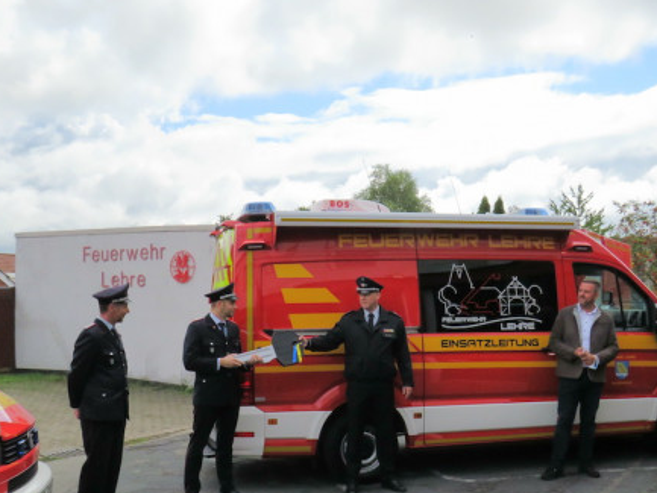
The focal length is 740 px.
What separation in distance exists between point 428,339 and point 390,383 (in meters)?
0.70

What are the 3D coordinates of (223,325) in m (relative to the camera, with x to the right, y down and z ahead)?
(-0.86, 0.66, 6.12)

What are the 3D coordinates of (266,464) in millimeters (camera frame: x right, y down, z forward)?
(-651, 2293, 7650)

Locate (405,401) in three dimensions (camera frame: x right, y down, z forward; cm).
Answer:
(71, 143, 672)

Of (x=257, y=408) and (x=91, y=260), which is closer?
(x=257, y=408)

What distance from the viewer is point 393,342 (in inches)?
250

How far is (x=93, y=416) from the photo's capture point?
17.3 ft

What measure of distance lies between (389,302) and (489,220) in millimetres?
1230

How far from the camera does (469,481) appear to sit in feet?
22.2

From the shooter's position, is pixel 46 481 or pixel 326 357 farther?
pixel 326 357

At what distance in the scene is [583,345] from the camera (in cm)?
675

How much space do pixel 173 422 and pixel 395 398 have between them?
16.4ft

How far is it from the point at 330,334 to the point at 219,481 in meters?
1.67

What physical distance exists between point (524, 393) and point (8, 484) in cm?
469

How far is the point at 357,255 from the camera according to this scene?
268 inches

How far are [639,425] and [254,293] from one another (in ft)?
13.7

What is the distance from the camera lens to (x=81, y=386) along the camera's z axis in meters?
5.30

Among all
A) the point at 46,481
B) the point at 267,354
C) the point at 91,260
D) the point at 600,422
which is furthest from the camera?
the point at 91,260

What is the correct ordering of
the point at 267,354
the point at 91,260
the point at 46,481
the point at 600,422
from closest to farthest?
the point at 46,481 < the point at 267,354 < the point at 600,422 < the point at 91,260

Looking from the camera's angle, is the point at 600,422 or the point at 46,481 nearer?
the point at 46,481

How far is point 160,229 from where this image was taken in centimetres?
1389

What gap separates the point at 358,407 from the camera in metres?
6.29

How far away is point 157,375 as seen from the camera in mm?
13855
